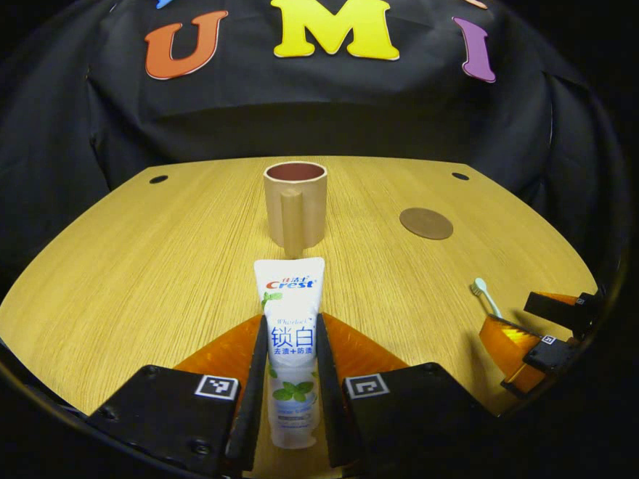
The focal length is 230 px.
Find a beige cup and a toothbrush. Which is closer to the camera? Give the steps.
Beige cup: at (287, 217), depth ≈ 21.8 cm
Toothbrush: at (478, 286), depth ≈ 18.1 cm
Depths: 18.1 < 21.8
Closer to the camera: toothbrush
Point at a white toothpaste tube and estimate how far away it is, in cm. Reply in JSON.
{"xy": [287, 276], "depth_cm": 15.1}
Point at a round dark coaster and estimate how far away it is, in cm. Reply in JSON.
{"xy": [426, 222], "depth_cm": 30.5}
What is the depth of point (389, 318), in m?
0.179
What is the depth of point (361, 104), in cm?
52.6
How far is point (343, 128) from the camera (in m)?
0.570
